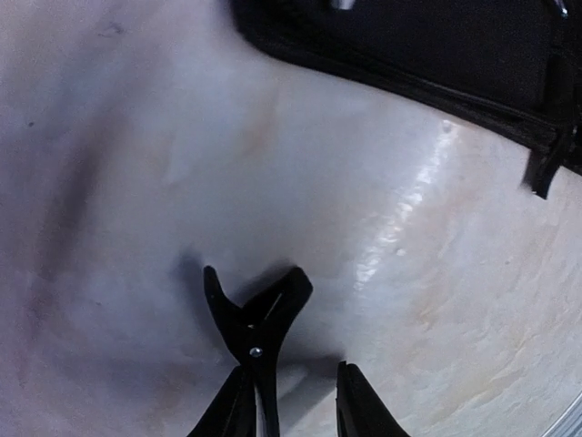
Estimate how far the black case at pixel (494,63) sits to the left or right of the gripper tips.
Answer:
I'd say 5.2 centimeters right.
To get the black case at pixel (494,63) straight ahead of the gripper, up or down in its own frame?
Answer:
Move up.
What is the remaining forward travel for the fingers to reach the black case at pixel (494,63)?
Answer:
1.5 centimeters forward.
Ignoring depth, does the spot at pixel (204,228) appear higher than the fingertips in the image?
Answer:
Yes.
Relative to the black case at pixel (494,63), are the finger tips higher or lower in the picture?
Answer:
In the picture, the finger tips appear lower than the black case at pixel (494,63).
